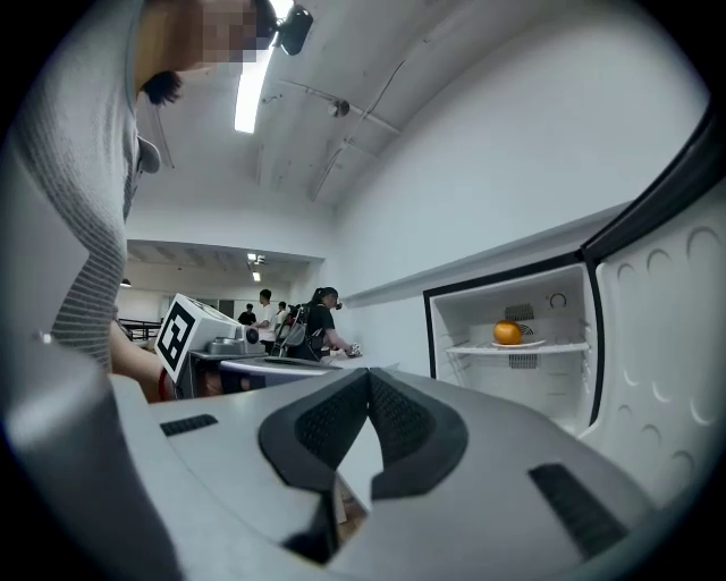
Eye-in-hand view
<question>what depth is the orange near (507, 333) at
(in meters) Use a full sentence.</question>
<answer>The z-distance from the camera to the orange near (507, 333) is 0.33m.</answer>
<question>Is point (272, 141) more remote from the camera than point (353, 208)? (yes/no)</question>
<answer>no</answer>
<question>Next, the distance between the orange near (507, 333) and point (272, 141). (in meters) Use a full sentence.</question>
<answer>The segment joining the orange near (507, 333) and point (272, 141) has a length of 2.68m.</answer>
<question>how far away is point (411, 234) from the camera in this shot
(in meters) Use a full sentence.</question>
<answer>Relative to the camera, point (411, 234) sits at a depth of 1.44m.</answer>
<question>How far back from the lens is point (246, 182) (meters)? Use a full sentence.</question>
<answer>The camera is separated from point (246, 182) by 2.05m.</answer>
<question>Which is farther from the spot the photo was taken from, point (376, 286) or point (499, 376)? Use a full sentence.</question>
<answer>Of the two, point (376, 286) and point (499, 376), the farther is point (376, 286).</answer>
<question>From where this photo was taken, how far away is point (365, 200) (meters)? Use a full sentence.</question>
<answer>The distance from the camera to point (365, 200) is 2.11m.</answer>
